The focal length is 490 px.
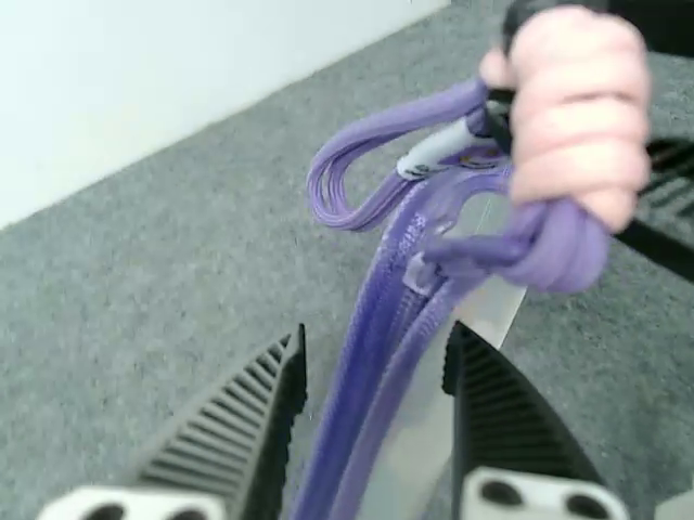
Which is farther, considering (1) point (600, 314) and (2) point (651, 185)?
(1) point (600, 314)

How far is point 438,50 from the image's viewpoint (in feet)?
1.933

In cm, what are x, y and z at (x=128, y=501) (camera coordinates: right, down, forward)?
(-3.0, 3.4, 6.9)

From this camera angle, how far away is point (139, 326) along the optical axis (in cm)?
38.2

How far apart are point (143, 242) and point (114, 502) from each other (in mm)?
399

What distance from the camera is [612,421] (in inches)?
12.28

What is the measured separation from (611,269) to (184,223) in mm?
360

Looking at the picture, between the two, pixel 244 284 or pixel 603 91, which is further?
pixel 244 284

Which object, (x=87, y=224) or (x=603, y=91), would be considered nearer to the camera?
(x=603, y=91)

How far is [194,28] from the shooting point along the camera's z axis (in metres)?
0.465

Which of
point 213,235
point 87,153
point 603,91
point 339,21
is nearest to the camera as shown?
point 603,91

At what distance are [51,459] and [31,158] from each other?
26.7 cm

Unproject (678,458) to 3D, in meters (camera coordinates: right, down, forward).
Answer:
(0.201, 0.121, 0.296)

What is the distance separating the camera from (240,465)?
82 mm

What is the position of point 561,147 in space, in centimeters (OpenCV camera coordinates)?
(2.8, -1.4, 6.3)

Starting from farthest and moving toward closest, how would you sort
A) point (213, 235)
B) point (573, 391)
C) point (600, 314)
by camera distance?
1. point (213, 235)
2. point (600, 314)
3. point (573, 391)

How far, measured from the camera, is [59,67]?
0.412 meters

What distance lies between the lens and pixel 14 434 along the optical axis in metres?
0.336

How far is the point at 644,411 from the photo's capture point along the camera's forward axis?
31.4 centimetres

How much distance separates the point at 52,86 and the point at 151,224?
140 millimetres

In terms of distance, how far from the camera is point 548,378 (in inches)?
13.08

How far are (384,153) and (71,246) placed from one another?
11.89 inches
